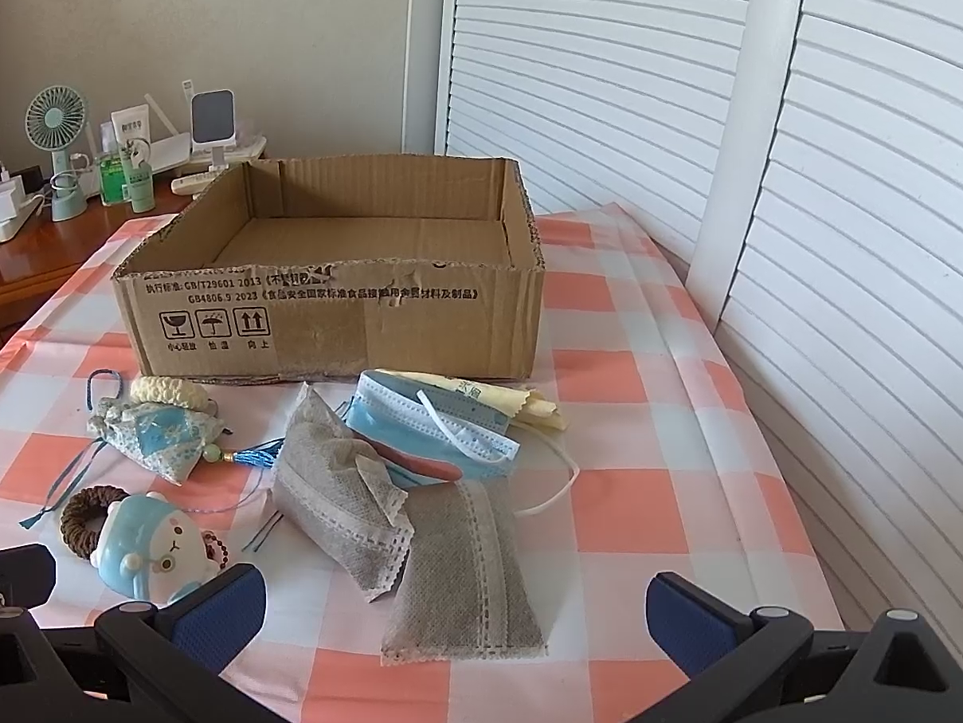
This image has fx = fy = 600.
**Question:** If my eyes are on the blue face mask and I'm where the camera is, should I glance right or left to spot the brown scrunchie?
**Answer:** Left.

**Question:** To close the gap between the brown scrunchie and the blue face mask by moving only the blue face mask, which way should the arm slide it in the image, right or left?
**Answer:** Left.

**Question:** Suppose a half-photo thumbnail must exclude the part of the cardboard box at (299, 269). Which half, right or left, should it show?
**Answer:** Right.

